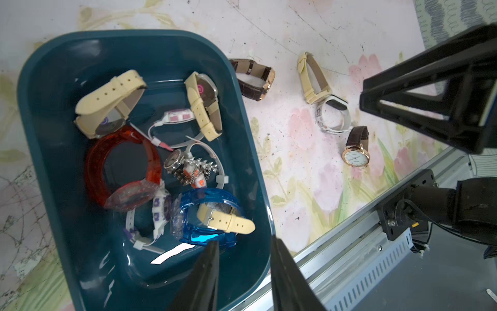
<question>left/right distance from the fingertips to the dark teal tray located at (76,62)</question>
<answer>left 14.0 cm</answer>
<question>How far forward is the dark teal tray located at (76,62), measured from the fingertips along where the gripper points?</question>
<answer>9.8 cm</answer>
